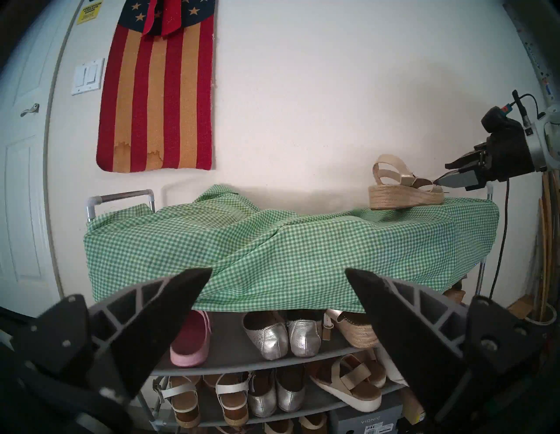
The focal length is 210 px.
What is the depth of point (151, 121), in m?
0.578
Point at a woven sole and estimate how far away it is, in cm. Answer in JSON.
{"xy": [384, 196], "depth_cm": 44.6}
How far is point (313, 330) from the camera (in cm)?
40.2
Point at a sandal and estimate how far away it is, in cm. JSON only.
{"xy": [343, 382], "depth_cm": 44.2}
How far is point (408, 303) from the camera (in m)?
0.071
